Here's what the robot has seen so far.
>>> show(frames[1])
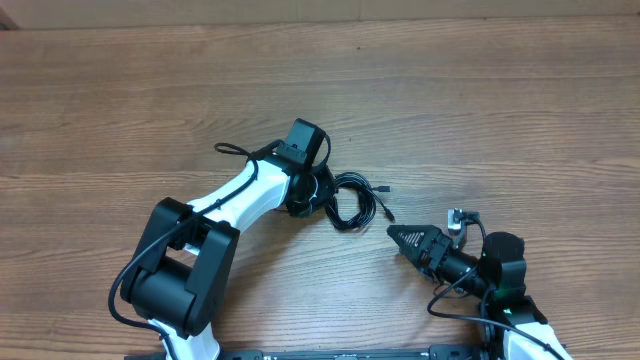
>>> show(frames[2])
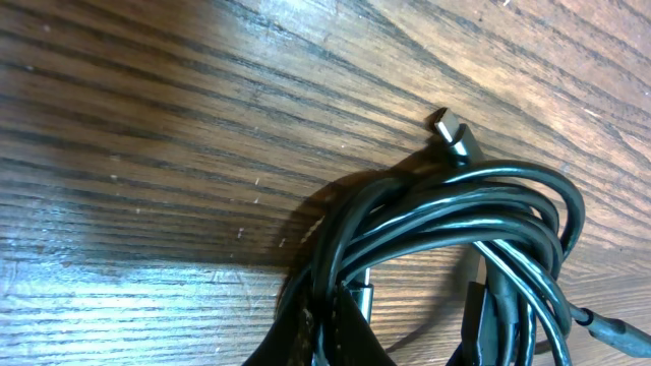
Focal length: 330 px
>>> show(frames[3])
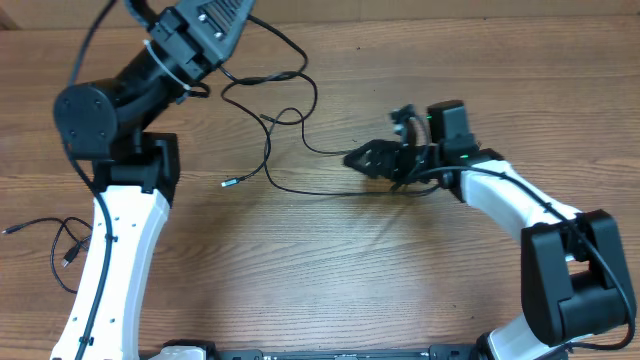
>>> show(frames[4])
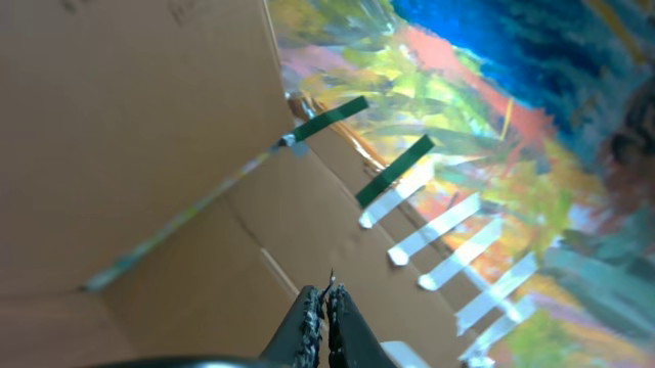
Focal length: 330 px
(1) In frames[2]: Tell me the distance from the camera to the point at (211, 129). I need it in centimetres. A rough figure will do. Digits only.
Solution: 7
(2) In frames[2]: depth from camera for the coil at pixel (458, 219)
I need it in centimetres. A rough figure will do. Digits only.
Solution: 9
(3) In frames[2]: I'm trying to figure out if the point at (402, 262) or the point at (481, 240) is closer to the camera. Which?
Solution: point at (481, 240)
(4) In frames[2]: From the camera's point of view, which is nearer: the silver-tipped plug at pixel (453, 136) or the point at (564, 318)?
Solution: silver-tipped plug at pixel (453, 136)
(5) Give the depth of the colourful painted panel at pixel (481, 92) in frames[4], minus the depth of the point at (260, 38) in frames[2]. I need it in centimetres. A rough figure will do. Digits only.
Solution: 99
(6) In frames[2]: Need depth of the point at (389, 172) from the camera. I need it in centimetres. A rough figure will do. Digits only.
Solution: 10
